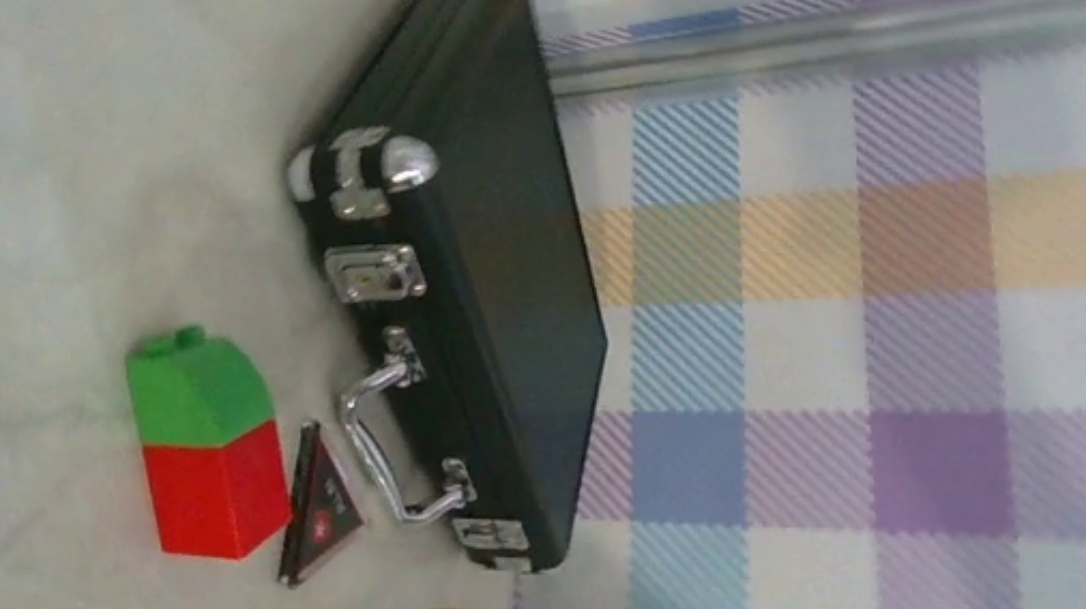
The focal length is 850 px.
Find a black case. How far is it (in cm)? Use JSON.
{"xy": [430, 187], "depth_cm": 33.3}
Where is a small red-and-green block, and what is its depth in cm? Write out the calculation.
Pixel: (200, 397)
Edge pixels: (187, 327), (233, 558)
Apparent span = √((233 − 187)² + (558 − 327)²) = 236 px
Actual span ≈ 7.7 cm
Distance = focal length × actual span ÷ apparent span = 850 × 7.7 ÷ 236 = 27.7 cm
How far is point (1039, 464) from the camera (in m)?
0.578
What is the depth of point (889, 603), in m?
0.594
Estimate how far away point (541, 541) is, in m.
0.483
